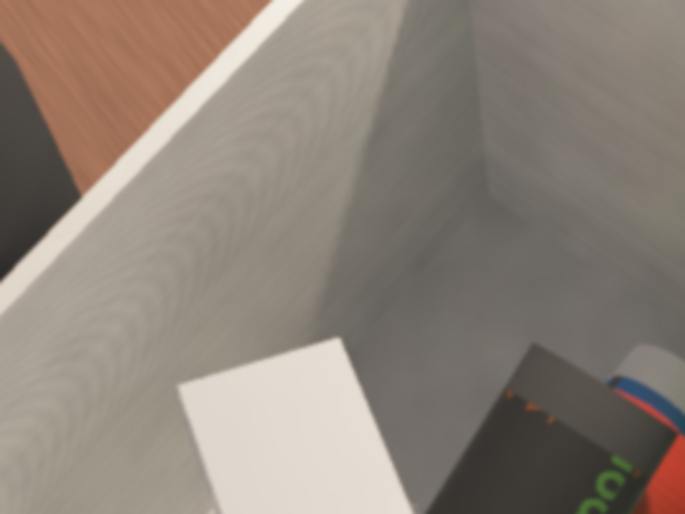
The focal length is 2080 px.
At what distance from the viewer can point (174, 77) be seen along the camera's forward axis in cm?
84.4

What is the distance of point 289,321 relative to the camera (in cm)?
71.5

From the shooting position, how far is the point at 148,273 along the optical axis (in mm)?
611

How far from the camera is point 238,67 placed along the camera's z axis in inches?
22.95
